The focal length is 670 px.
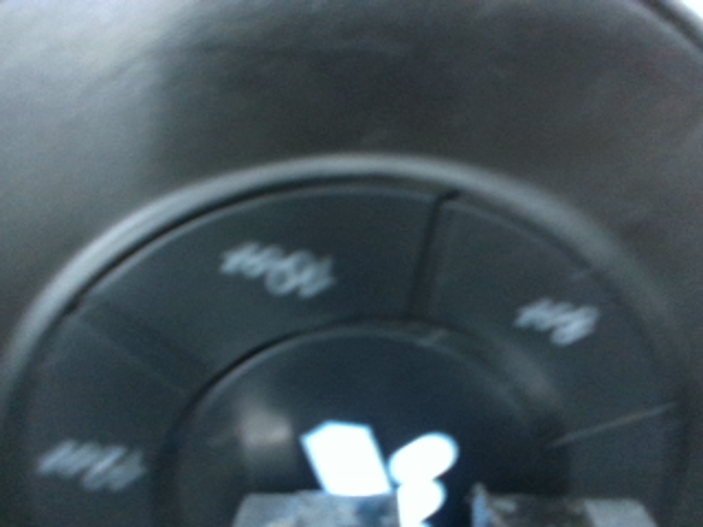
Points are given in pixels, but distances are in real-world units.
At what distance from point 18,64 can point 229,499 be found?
43 millimetres

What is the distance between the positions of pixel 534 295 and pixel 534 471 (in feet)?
0.07

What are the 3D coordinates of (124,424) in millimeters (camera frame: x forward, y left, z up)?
(62, 22, -15)

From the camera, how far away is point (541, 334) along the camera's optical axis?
0.06 metres

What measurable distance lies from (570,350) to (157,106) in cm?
4.3

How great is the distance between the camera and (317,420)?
64 mm

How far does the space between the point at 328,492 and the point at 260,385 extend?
14 mm

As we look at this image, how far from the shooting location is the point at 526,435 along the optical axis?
68mm

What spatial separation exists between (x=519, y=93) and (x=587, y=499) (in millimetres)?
43

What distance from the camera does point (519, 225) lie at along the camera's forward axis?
0.06m

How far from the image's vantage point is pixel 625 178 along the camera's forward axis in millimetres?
60

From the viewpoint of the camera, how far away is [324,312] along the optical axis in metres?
0.06

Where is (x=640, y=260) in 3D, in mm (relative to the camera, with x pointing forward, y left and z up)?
(63, -26, 0)

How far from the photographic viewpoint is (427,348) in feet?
0.21

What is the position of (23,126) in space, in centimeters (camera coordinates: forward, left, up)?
(5.2, 2.6, 1.0)

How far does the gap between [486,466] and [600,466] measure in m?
0.01

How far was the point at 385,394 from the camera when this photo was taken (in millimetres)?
64

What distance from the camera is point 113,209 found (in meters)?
0.06
